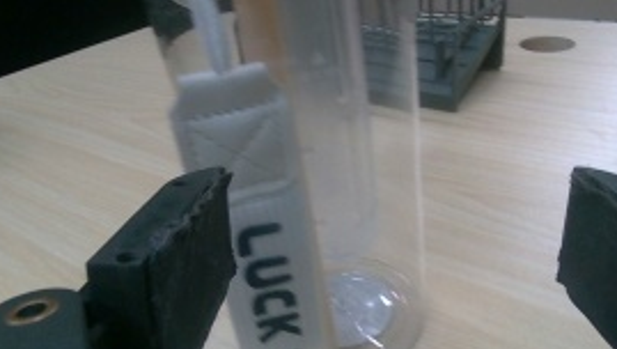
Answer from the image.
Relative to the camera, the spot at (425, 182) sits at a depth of 11 in.
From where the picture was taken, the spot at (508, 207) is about 10 in away.
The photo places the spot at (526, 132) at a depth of 12 in.
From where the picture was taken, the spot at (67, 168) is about 14 in away.
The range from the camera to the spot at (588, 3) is 56 in.
